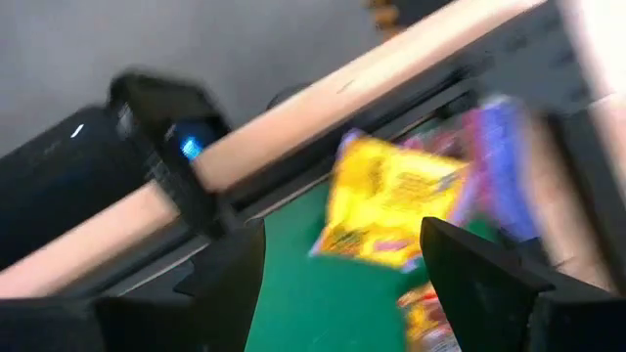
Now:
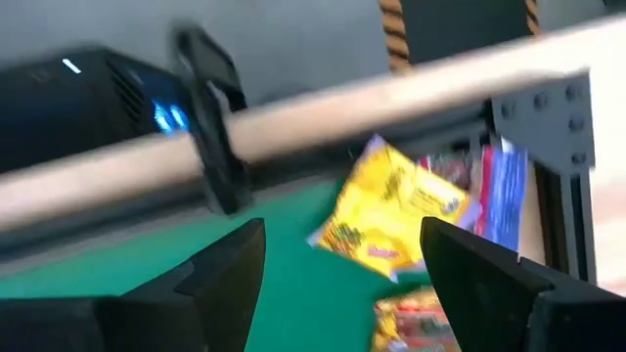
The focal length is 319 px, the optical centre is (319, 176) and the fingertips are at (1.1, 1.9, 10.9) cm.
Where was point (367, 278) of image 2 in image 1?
[383, 273]
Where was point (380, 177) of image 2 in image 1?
[365, 170]
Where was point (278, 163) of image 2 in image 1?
[254, 183]
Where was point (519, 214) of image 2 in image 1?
[525, 170]
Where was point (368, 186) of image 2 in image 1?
[354, 182]
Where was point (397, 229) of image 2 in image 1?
[396, 219]
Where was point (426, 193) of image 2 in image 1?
[417, 174]
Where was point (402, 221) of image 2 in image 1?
[399, 209]
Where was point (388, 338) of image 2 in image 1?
[420, 328]
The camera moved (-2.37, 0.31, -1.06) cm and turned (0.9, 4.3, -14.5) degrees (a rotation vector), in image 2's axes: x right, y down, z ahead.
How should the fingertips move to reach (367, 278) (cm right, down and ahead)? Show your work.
Same point in image 1: (383, 273)
Lens distortion: small
With the camera's turn undone = (383, 273) rotated by (-0.9, -4.3, 14.5) degrees = (332, 287)
Disparity in x = 332 - 367 = -35 px
Pixels from centre = 332 - 319 = 13 px
Depth = (focal length * move right - pixels from centre * move ahead) / disparity = (319 * (-2.37) - 13 * (-1.06)) / (-35) = (-756.03 - (-13.78)) / (-35) = -742.25 / (-35) = 21.2 cm
Right of the camera = (x - centre x) * depth / focal length = (367 - 319) * 21.2 / 319 = 3.2 cm
Down from the camera = (y - centre y) * depth / focal length = (278 - 176) * 21.2 / 319 = 6.8 cm
Offset = (right, down, depth) - fingertips = (3.2, 6.8, 21.2) - (1.1, 1.9, 10.9) = (2.1, 4.9, 10.3) cm
Would closing now pinch that exact spot? no
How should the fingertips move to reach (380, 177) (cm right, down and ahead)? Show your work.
Same point in image 1: (365, 170)
Lens distortion: small
With the camera's turn undone = (365, 170) rotated by (-0.9, -4.3, 14.5) degrees = (340, 184)
Disparity in x = 340 - 380 = -40 px
Pixels from centre = 340 - 319 = 21 px
Depth = (focal length * move right - pixels from centre * move ahead) / disparity = (319 * (-2.37) - 21 * (-1.06)) / (-40) = (-756.03 - (-22.26)) / (-40) = -733.77 / (-40) = 18.3 cm
Right of the camera = (x - centre x) * depth / focal length = (380 - 319) * 18.3 / 319 = 3.5 cm
Down from the camera = (y - centre y) * depth / focal length = (177 - 176) * 18.3 / 319 = 0.1 cm
Offset = (right, down, depth) - fingertips = (3.5, 0.1, 18.3) - (1.1, 1.9, 10.9) = (2.4, -1.8, 7.4) cm
Would closing now pinch that exact spot? no
